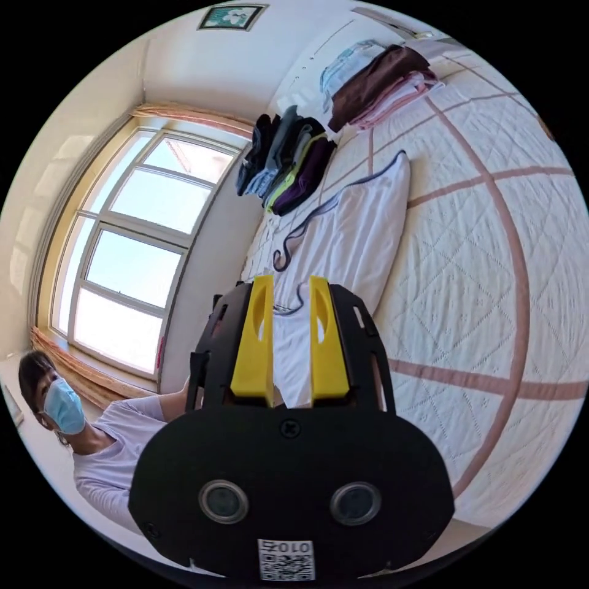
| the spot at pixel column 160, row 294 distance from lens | 1.364 m |
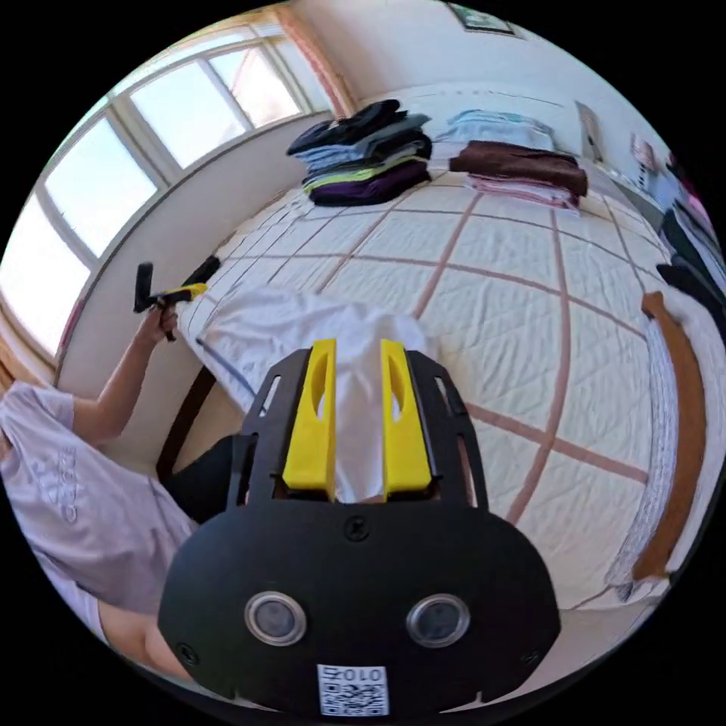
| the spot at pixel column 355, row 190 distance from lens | 0.484 m |
